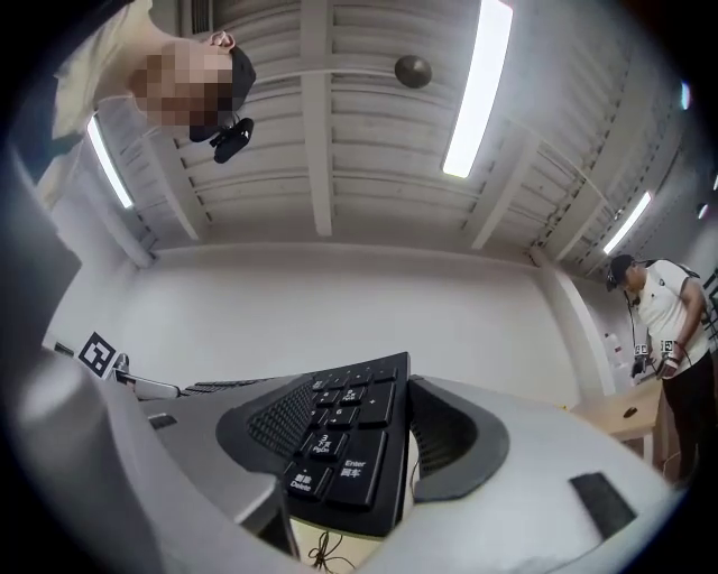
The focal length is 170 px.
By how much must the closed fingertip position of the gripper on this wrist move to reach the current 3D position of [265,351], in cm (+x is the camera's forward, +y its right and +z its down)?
(97.1, -68.3, 39.7)

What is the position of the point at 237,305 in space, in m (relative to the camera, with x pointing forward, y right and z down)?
(1.253, -1.062, 0.143)

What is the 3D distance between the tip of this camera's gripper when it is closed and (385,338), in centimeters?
117.5

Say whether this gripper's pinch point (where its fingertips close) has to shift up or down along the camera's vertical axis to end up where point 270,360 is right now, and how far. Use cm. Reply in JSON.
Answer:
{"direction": "down", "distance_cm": 44.9}

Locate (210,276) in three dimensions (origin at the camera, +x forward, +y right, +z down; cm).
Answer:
(138.9, -154.6, -12.8)

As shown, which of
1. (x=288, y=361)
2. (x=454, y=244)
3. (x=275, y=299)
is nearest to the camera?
(x=288, y=361)

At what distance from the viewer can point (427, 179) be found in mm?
1451

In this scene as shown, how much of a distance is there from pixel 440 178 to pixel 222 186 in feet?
7.588

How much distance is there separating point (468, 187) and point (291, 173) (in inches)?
71.85

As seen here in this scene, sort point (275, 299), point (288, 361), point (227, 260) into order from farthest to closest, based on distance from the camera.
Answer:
1. point (227, 260)
2. point (275, 299)
3. point (288, 361)

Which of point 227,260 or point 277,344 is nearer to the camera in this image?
point 277,344

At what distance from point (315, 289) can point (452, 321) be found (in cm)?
121.0

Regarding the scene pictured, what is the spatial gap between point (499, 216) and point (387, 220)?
3.977 feet

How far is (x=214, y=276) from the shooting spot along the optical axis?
4.574 feet

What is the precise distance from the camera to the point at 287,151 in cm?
122.1

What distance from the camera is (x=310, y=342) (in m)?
1.155

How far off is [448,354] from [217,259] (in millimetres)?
2432

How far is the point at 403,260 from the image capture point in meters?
1.699

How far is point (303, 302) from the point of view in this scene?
1.334 m

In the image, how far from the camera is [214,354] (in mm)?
999

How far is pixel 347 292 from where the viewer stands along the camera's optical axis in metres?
1.427

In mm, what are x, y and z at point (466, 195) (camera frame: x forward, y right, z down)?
(1544, 1146, -1024)

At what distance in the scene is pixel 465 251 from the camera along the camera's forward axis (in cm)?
173.0

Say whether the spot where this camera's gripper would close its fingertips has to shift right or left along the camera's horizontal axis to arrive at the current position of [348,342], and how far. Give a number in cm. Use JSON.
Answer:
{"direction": "left", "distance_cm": 8.8}

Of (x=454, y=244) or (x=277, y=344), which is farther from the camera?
(x=454, y=244)

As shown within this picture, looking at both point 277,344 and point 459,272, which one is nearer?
point 277,344

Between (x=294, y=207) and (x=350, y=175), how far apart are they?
0.713 metres
